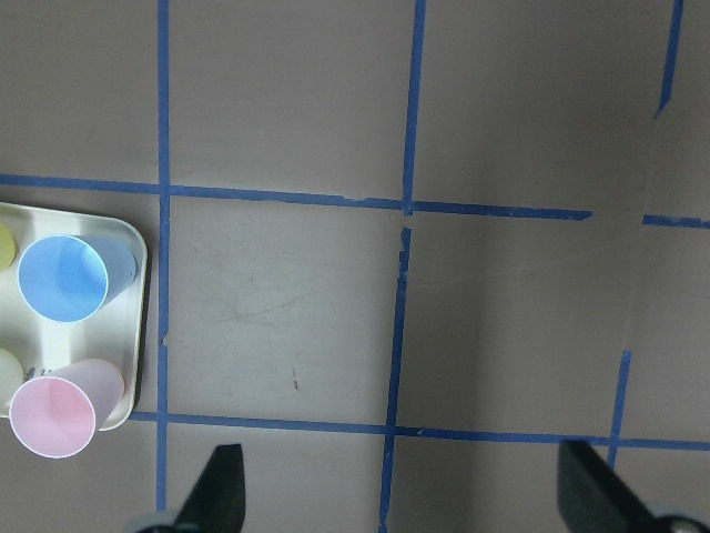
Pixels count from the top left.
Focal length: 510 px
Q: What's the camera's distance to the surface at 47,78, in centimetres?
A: 48.4 cm
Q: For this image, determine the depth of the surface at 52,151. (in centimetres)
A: 49.4 cm
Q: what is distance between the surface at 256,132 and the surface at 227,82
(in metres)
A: 0.053 m
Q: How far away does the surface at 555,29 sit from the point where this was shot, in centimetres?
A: 48.6 cm
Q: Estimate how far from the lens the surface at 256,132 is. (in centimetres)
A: 49.6 cm
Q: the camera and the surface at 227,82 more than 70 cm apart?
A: No
